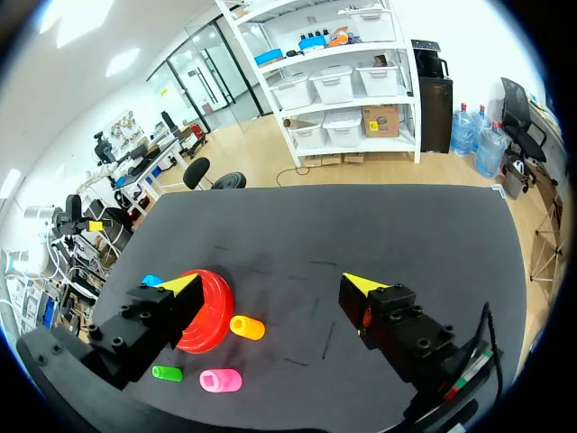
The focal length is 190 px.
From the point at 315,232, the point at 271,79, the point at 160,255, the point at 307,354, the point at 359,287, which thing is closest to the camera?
the point at 359,287

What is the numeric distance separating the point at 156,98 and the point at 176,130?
4.465 ft

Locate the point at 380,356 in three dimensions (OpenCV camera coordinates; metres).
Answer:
(0.126, 0.179, 0.155)

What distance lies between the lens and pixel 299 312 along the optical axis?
24.7 centimetres

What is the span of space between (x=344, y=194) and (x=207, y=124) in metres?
4.449

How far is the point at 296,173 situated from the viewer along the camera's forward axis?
1.723 metres

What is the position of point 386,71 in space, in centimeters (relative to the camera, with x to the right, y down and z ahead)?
(70.5, -90.4, 83.9)

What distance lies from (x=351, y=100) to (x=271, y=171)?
3.442 ft

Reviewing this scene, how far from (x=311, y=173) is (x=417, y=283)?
59.16 inches

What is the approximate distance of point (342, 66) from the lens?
1.131m

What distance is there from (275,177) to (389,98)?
122.7 centimetres

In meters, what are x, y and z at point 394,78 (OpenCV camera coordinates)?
(0.769, -0.875, 0.849)

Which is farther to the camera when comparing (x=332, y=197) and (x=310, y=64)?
(x=310, y=64)

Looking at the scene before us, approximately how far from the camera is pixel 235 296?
0.305 meters

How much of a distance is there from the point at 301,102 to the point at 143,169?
1640mm

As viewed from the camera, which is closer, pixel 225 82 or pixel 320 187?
pixel 320 187

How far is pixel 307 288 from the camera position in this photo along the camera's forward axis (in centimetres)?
26.9

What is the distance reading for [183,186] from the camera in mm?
2694

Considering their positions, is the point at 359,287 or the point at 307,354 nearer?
the point at 359,287

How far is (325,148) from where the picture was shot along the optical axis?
153.8 centimetres

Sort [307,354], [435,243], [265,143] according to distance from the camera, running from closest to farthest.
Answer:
[307,354], [435,243], [265,143]

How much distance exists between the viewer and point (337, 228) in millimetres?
318

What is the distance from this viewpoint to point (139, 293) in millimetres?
64
